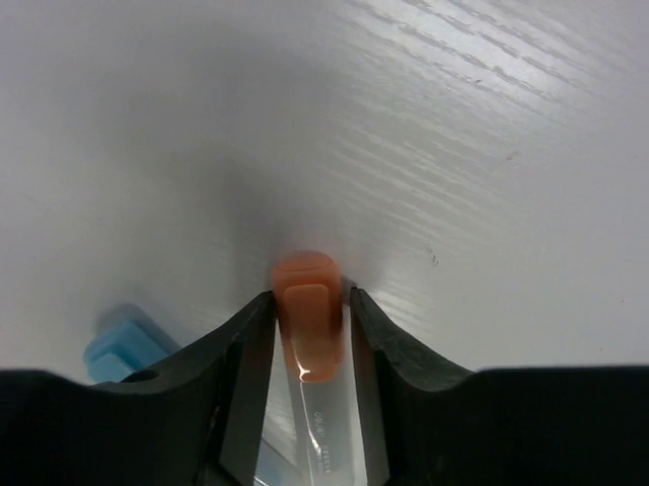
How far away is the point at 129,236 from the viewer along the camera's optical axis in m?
0.14

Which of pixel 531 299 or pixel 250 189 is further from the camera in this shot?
pixel 531 299

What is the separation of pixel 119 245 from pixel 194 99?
5.8cm

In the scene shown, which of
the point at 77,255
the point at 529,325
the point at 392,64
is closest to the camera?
the point at 392,64

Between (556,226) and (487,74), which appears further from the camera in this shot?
(556,226)

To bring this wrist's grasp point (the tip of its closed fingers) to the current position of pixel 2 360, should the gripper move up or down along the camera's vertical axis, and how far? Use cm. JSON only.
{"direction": "down", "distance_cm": 2.7}

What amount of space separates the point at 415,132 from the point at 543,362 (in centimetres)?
11.8

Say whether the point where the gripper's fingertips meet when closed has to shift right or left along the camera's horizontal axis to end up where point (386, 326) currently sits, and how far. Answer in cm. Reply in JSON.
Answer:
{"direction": "right", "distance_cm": 2.1}

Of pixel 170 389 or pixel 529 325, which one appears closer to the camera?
pixel 170 389

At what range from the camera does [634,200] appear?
0.14 meters

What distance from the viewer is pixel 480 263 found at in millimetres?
152

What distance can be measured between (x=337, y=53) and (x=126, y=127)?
7.0 centimetres

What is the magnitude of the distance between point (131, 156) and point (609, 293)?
0.614 feet

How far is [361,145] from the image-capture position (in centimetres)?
13.1

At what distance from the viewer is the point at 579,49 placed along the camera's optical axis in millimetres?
123

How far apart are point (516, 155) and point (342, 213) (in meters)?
0.06

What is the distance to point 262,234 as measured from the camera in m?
0.14

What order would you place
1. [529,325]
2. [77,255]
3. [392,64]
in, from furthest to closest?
1. [529,325]
2. [77,255]
3. [392,64]

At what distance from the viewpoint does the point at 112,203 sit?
0.442 ft

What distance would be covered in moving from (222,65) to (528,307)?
14.4 centimetres

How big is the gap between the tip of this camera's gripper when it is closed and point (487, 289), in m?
0.07

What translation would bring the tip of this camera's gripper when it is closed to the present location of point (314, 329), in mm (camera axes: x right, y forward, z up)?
(1, -10, -10)

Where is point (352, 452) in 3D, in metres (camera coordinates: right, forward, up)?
(0.012, 0.185, -0.096)

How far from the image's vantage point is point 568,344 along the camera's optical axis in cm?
17.0

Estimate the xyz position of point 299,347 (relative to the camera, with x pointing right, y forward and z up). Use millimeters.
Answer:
(-9, 141, -36)

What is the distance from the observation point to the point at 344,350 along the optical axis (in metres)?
0.15

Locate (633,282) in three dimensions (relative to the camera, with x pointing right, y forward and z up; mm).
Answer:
(123, 159, -15)
